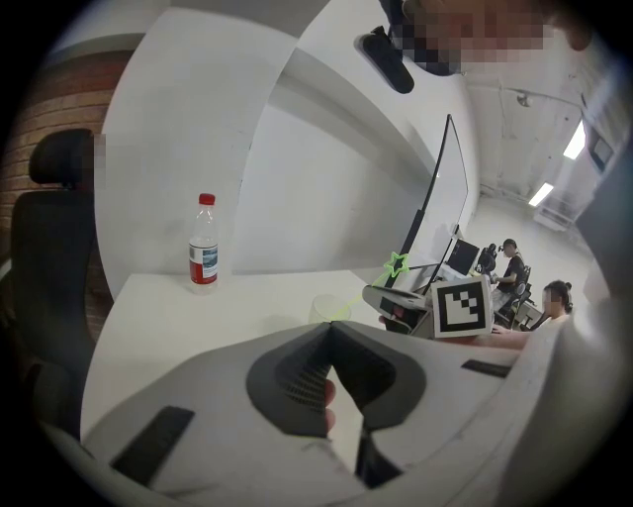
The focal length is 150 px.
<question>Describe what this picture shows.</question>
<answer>A gripper reaches over a white table with a bottle on it, in an office where people are sitting in the background.</answer>
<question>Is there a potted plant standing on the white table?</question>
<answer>No, there isn't.</answer>
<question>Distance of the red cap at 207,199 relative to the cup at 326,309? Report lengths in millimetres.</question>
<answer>around 340 mm</answer>
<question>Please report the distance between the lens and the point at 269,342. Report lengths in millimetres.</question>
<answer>around 73 mm</answer>
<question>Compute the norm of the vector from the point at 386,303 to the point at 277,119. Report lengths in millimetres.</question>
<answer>around 645 mm</answer>
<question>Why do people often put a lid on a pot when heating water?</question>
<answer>A lid keeps the heat in, so the water boils faster.</answer>
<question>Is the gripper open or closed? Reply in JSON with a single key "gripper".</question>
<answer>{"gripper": "closed"}</answer>
